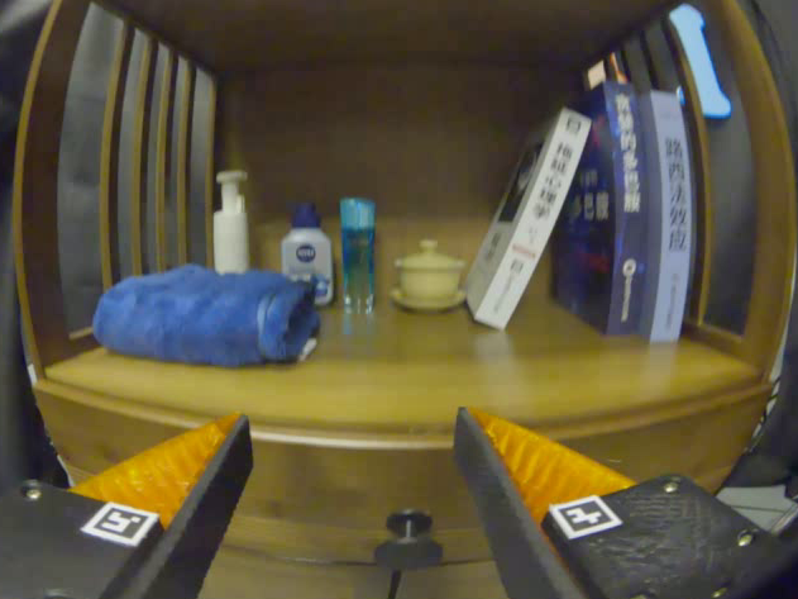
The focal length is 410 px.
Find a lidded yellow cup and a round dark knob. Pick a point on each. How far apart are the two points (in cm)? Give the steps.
Lidded yellow cup: at (429, 275), depth: about 43.1 cm
Round dark knob: at (409, 527), depth: about 18.4 cm
Difference across the image: about 15.9 cm
Depth difference = 43.1 - 18.4 = 24.7 cm
Straight-line distance = sqrt(difference across the image^2 + depth difference^2) = sqrt(15.9^2 + 24.7^2) = 29.4 cm
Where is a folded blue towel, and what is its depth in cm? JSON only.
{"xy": [209, 315], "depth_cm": 27.3}
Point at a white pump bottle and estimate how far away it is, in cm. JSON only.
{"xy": [230, 224], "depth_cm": 47.2}
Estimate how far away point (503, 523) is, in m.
0.081
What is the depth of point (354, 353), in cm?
32.1
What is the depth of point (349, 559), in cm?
19.7
